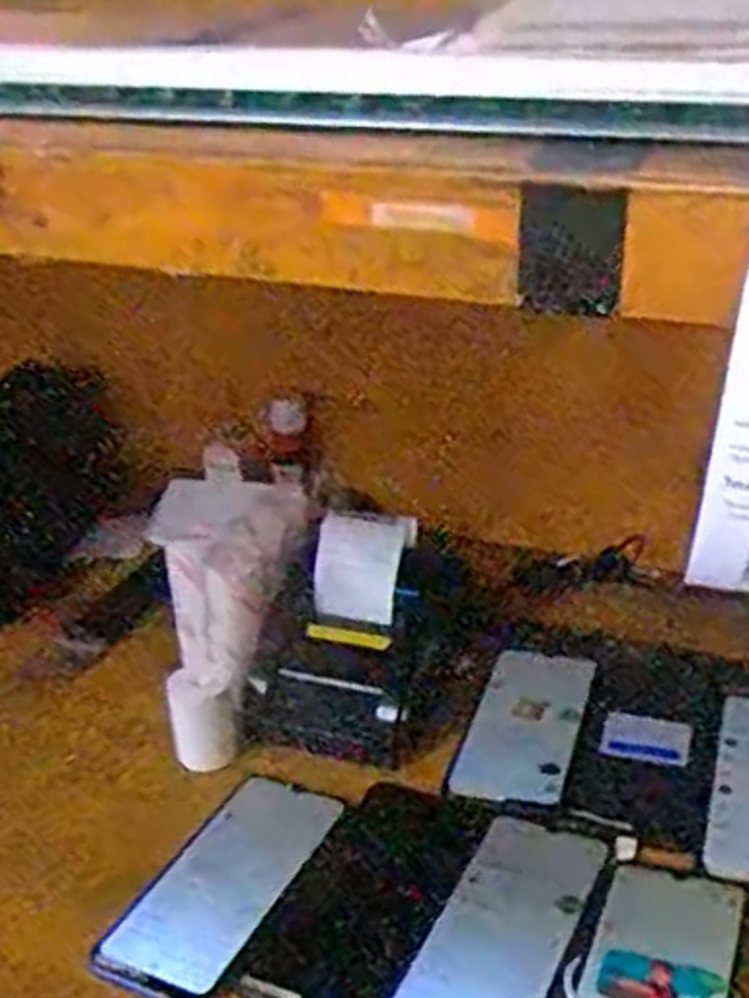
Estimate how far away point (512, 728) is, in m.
0.718
